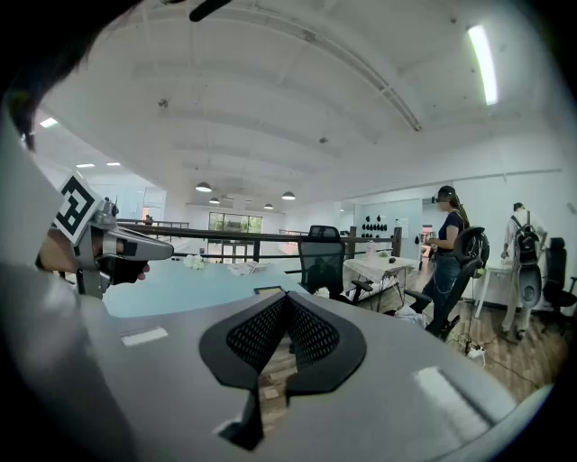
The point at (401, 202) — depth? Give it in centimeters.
Its depth is about 395.9 cm.
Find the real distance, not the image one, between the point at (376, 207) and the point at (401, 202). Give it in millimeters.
Approximately 1055 mm.
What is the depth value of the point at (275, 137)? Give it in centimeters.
I'd say 350.6 cm.
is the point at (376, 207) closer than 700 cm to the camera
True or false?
true
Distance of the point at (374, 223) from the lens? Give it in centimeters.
494.3 cm.
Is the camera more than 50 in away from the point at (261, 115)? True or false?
true
